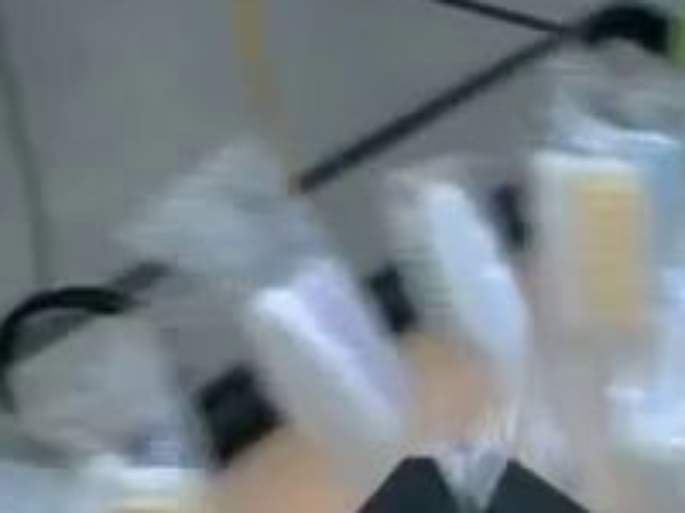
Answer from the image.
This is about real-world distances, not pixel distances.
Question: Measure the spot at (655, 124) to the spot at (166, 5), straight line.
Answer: about 10 feet

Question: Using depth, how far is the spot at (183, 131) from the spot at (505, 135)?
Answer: about 2 feet

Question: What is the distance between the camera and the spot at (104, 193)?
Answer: about 7 feet

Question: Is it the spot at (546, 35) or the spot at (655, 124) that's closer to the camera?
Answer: the spot at (655, 124)

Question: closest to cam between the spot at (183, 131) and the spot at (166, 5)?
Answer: the spot at (183, 131)

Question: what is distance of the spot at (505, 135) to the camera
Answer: about 8 feet

